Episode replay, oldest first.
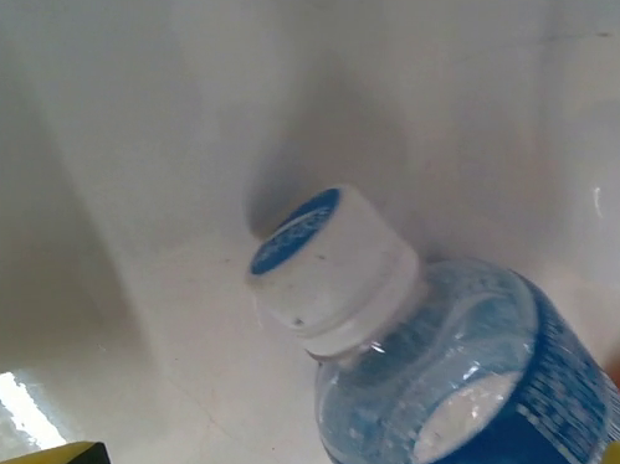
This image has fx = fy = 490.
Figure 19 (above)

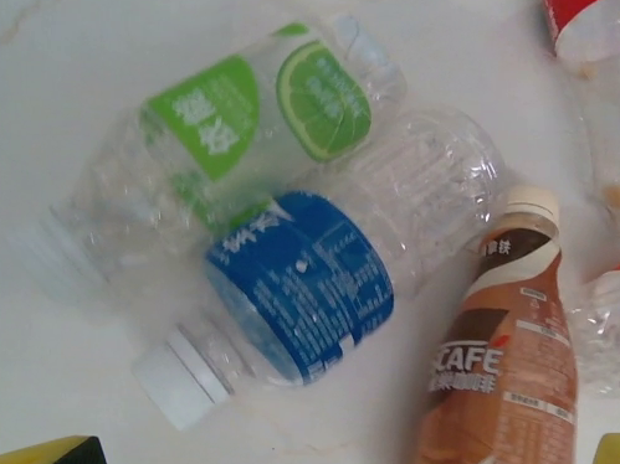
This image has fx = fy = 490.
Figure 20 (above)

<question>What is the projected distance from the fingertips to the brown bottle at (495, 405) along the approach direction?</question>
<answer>0.07 m</answer>
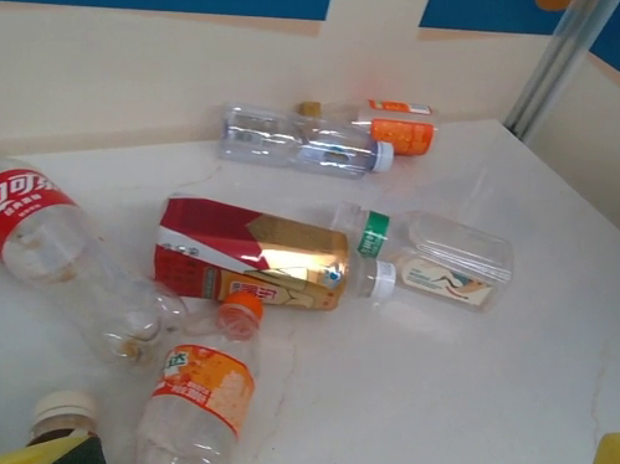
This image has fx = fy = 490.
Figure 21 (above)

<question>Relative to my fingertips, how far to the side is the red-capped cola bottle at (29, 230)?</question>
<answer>left 0.20 m</answer>
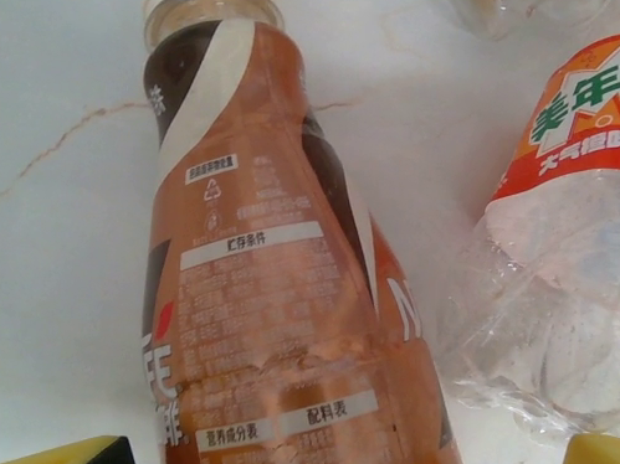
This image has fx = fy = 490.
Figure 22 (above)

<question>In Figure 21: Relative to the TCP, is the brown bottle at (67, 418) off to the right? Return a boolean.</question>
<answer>false</answer>
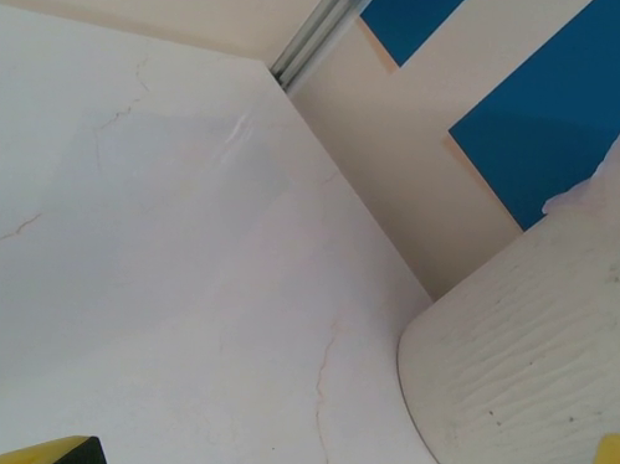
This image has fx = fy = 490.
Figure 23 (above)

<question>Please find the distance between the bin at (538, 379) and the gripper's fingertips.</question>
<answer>0.34 m</answer>
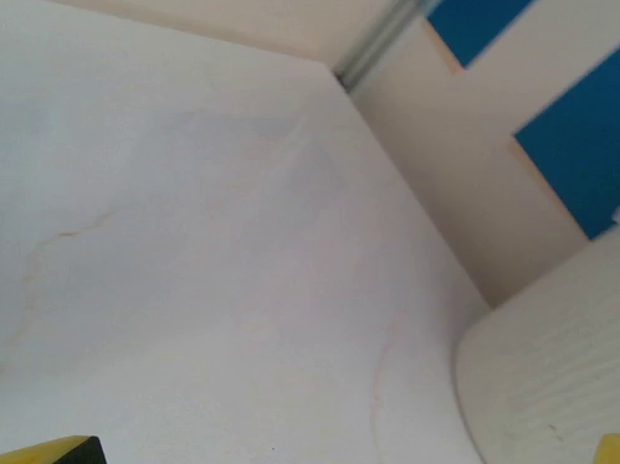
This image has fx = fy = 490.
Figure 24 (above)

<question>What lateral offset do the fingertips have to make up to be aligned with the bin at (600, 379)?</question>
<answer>right 0.20 m</answer>
